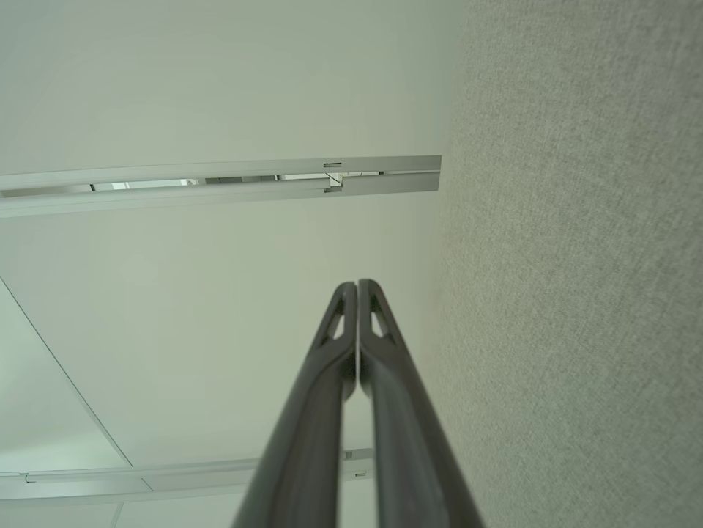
At what distance from the camera does point (237, 432) appear?
A) 117.0 centimetres
B) 64.6 centimetres
Answer: A
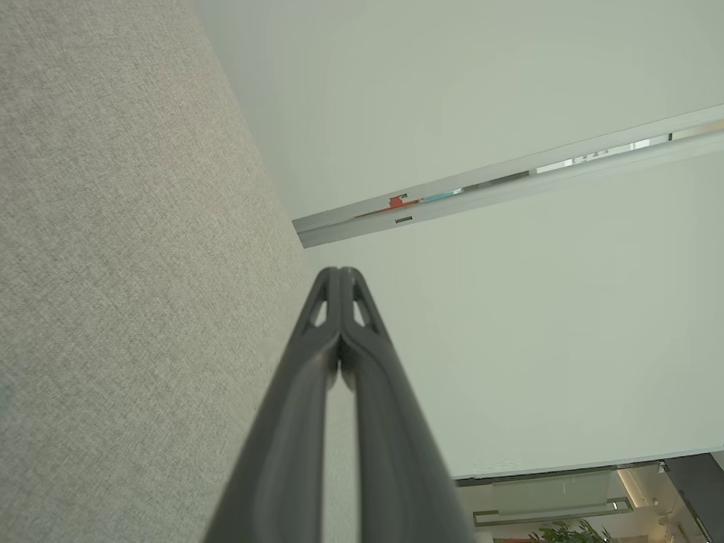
At what distance from the camera does point (501, 107) appear?
A) 371.7 centimetres
B) 207.8 centimetres
C) 65.0 centimetres
D) 116.2 centimetres
Answer: C
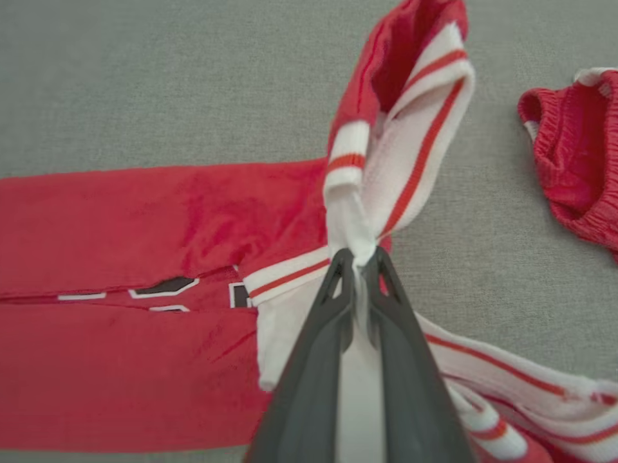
At what distance from the camera does point (491, 134) appear?
A) 73.3 centimetres
B) 22.0 centimetres
C) 40.2 centimetres
Answer: B
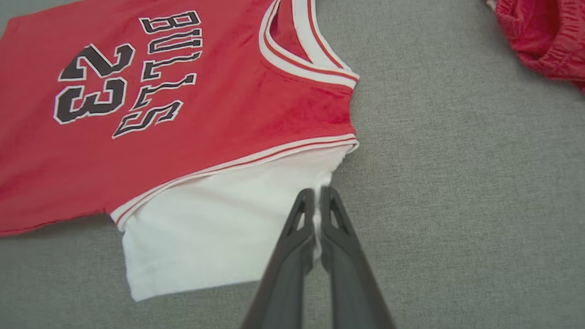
At what distance from the camera does point (25, 170) appear?
A) 9.4 centimetres
B) 5.9 centimetres
C) 15.1 centimetres
D) 24.0 centimetres
Answer: D
